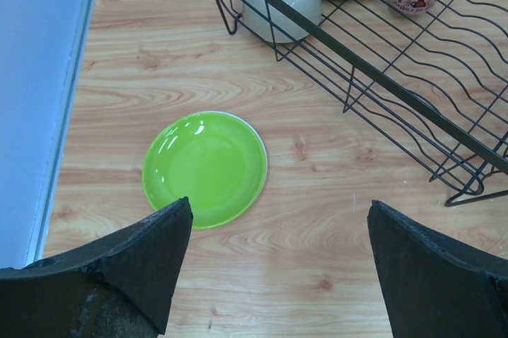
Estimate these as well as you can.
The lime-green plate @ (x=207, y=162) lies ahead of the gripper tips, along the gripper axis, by 6.9 in.
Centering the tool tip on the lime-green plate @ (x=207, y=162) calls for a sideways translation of 3.8 in left.
